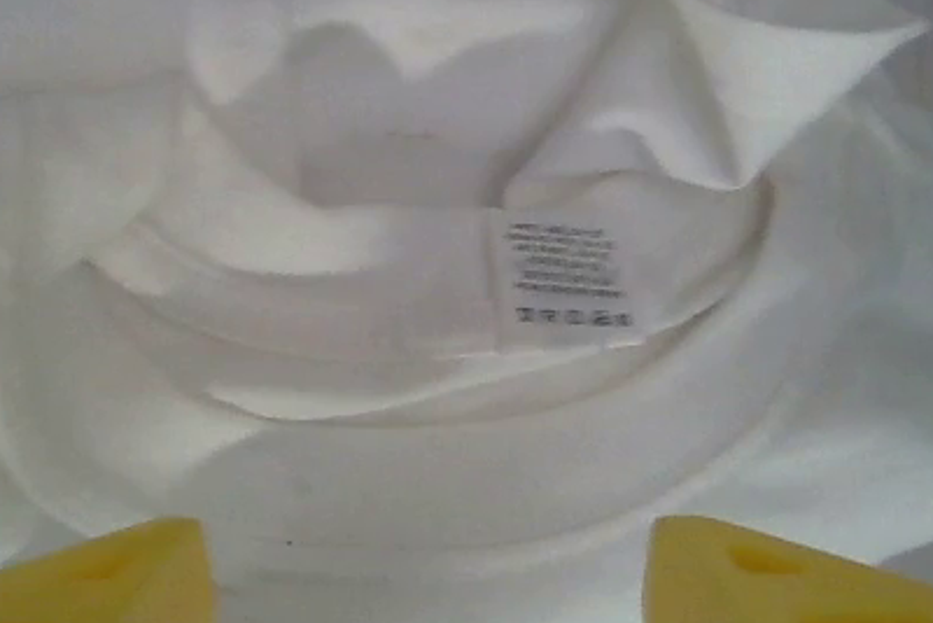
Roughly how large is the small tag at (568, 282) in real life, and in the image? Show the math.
Real size ≈ 2.6 cm
Edge pixels: (564, 210), (573, 343)
Size in the image = √((573 - 564)² + (343 - 210)²) = 133 px
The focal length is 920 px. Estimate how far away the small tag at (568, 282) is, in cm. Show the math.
Distance from the camera = focal length · real size / size in the image = 920 · 2.6 / 133 = 18.0 cm
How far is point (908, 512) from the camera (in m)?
0.206
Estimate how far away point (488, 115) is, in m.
0.177
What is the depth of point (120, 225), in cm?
13.4
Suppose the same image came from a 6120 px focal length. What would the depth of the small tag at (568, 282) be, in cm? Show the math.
Distance from the camera = focal length · real size / size in the image = 6120 · 2.6 / 133 = 119.6 cm
